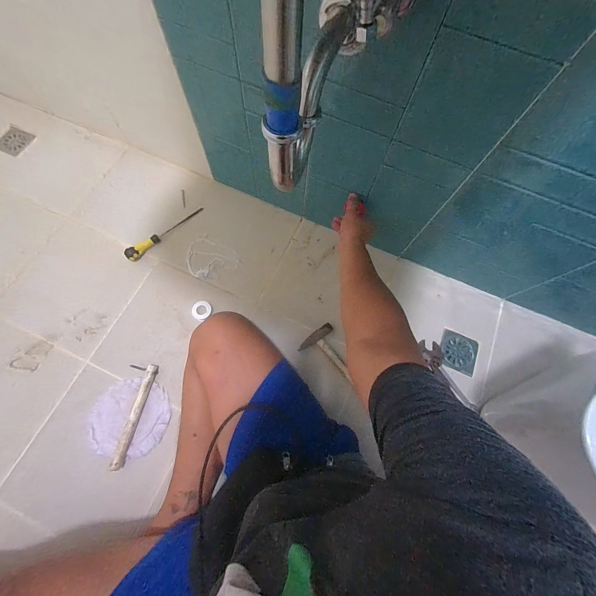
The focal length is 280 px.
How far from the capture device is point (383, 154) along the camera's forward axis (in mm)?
538

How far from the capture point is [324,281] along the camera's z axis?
0.771 m

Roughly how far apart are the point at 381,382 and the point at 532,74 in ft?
1.520

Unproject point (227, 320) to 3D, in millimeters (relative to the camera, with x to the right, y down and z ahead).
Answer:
(-140, 45, 551)

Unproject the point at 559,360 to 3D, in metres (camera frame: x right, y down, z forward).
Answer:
(0.670, 0.160, 0.709)

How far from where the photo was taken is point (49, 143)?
0.960 meters

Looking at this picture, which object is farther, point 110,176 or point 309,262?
point 110,176

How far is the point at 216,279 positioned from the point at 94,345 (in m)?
0.343

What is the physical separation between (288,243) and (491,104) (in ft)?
1.708

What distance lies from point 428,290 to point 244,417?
59.9 centimetres

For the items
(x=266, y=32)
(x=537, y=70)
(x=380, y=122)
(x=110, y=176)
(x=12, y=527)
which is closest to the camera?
(x=266, y=32)

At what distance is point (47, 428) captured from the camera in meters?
0.633

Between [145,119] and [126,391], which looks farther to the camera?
[145,119]

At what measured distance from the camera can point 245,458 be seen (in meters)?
0.484

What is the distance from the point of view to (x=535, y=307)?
0.777 m

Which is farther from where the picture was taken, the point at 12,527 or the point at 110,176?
the point at 110,176

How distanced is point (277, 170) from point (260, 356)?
1.100 ft

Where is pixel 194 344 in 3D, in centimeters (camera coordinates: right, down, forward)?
(-21.1, 9.4, 56.4)

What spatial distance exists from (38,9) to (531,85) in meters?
1.247

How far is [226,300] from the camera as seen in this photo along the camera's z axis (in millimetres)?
744

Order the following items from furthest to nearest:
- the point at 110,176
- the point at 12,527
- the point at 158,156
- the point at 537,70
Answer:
1. the point at 158,156
2. the point at 110,176
3. the point at 12,527
4. the point at 537,70

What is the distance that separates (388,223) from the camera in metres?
0.682

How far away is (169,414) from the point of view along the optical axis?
65.3 cm
